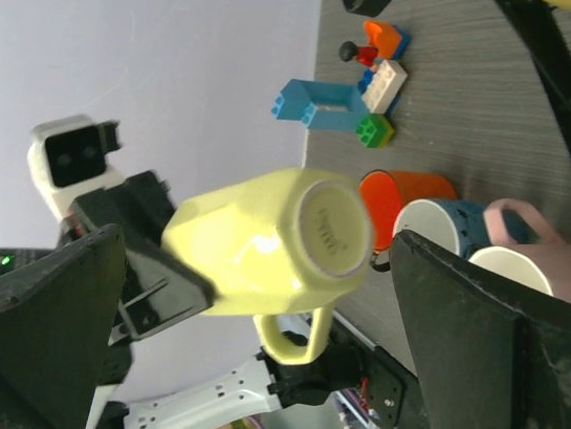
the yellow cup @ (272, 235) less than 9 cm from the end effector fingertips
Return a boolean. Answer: True
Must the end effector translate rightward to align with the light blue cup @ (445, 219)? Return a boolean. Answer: True
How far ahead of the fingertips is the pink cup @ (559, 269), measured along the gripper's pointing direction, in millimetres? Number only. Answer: 71
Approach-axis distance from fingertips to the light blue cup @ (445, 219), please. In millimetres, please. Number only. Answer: 142
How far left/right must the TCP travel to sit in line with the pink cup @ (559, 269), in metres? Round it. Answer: 0.21 to the right
